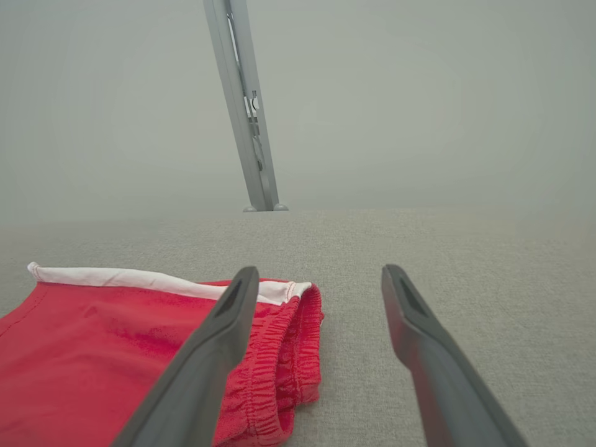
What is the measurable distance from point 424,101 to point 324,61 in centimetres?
21.4

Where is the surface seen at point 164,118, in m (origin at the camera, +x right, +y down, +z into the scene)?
(-0.297, -0.233, 0.697)

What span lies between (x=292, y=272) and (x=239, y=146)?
47.1 cm

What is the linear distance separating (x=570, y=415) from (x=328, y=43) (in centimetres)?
62.5

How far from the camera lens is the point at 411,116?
615mm

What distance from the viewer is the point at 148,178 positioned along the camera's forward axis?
78.4 centimetres

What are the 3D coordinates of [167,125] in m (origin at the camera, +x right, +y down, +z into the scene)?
(-0.293, -0.220, 0.705)

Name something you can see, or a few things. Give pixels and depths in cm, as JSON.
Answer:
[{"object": "garment", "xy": [105, 354], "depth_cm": 23.1}]

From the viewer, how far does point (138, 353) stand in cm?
23.7

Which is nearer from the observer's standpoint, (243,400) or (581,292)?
(243,400)

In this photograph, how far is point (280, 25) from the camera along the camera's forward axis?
0.578 meters

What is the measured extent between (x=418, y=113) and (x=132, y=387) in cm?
63.2

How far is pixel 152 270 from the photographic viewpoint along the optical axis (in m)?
0.355

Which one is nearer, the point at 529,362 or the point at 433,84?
the point at 529,362

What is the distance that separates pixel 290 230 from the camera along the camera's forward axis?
0.412 metres

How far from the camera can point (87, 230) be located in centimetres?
49.0

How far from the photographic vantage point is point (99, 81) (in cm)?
67.5

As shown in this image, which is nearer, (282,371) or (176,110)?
(282,371)
